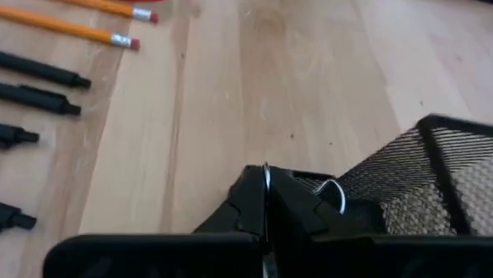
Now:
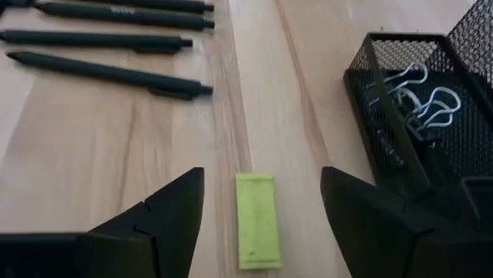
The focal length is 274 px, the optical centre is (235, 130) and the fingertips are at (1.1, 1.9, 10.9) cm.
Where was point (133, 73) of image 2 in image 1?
out of view
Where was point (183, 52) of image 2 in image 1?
[23, 146]
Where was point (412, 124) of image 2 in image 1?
out of view
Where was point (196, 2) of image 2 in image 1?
[68, 72]
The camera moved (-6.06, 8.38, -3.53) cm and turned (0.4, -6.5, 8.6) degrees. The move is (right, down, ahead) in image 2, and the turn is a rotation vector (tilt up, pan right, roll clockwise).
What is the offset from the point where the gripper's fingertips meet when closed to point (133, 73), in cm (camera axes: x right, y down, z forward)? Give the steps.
In image 1: out of view, so can't triangulate
Depth ≈ 17.9 cm
Right of the camera = (x − centre x) × depth ÷ focal length = (133 − 235) × 17.9 ÷ 274 = -6.7 cm
Down from the camera = (y − centre y) × depth ÷ focal length = (73 − 130) × 17.9 ÷ 274 = -3.7 cm
Offset = (right, down, depth) − fingertips = (-6.7, -3.7, 17.9) − (1.1, 1.9, 10.9) = (-7.8, -5.6, 7.0) cm
Between the fingers? no
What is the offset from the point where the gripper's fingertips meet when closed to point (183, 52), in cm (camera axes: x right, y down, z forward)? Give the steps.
In image 1: (23, 146)
Lens distortion: small
With the camera's turn undone = (23, 146) rotated by (-0.4, 6.5, -8.6) degrees = (73, 174)
Parallax in y = 174 − 52 = 122 px
Pixels from centre = 174 − 130 = 44 px
Depth = (focal length × move down − pixels from centre × move ahead) ÷ parallax = (274 × 8.38 − 44 × (-3.53)) ÷ 122 = (2296.12 − (-155.32)) ÷ 122 = 2451.44 ÷ 122 = 20.1 cm
Right of the camera = (x − centre x) × depth ÷ focal length = (183 − 235) × 20.1 ÷ 274 = -3.8 cm
Down from the camera = (y − centre y) × depth ÷ focal length = (52 − 130) × 20.1 ÷ 274 = -5.7 cm
Offset = (right, down, depth) − fingertips = (-3.8, -5.7, 20.1) − (1.1, 1.9, 10.9) = (-4.9, -7.6, 9.2) cm
Between the fingers? no
